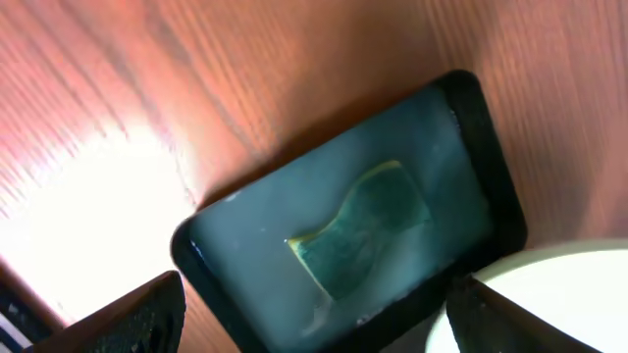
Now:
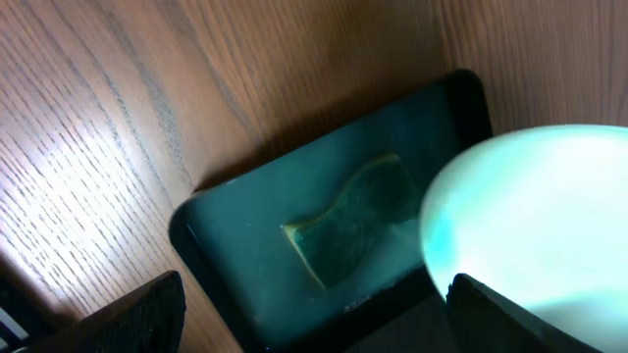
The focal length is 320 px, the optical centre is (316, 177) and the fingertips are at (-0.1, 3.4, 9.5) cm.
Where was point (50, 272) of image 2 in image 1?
[57, 291]
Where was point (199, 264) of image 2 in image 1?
[205, 282]
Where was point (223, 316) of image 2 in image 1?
[229, 332]
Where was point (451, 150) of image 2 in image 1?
[456, 153]
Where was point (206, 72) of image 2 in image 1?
[202, 93]
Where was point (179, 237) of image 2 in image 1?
[182, 255]
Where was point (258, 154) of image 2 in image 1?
[258, 169]
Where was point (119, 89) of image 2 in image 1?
[121, 117]
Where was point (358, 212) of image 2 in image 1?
[362, 222]
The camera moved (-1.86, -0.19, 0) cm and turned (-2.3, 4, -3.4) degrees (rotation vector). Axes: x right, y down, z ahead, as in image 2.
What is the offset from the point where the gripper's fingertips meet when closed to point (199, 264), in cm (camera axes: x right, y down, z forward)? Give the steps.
Match in image 1: (205, 282)
Lens distortion: small
Without the rotation = (205, 282) rotated by (2.3, -4, 3.4) degrees = (175, 263)
Shift in x = 175 - 199 = -24 px
Pixels from centre = 175 - 316 = -141 px
Depth = (focal length * move right - pixels from centre * move ahead) / shift = (320 * (-1.86) - (-141) * 0) / (-24) = (-595.2 - 0) / (-24) = -595.2 / (-24) = 24.8 cm
Right of the camera = (x - centre x) * depth / focal length = (199 - 316) * 24.8 / 320 = -9.1 cm
Down from the camera = (y - centre y) * depth / focal length = (264 - 177) * 24.8 / 320 = 6.7 cm
Offset = (right, down, depth) - fingertips = (-9.1, 6.7, 24.8) - (-0.1, 3.4, 9.5) = (-9.0, 3.3, 15.3) cm
Would closing now pinch that exact spot? no
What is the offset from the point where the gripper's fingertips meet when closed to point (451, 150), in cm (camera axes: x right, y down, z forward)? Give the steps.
Match in image 1: (456, 153)
Lens distortion: small
Without the rotation = (456, 153) rotated by (2.3, -4, 3.4) degrees = (432, 148)
Shift in x = 432 - 451 = -19 px
Pixels from centre = 432 - 316 = 116 px
Depth = (focal length * move right - pixels from centre * move ahead) / shift = (320 * (-1.86) - 116 * 0) / (-19) = (-595.2 - 0) / (-19) = -595.2 / (-19) = 31.3 cm
Right of the camera = (x - centre x) * depth / focal length = (451 - 316) * 31.3 / 320 = 13.2 cm
Down from the camera = (y - centre y) * depth / focal length = (150 - 177) * 31.3 / 320 = -2.6 cm
Offset = (right, down, depth) - fingertips = (13.2, -2.6, 31.3) - (-0.1, 3.4, 9.5) = (13.3, -6.0, 21.8) cm
Would closing now pinch that exact spot? no
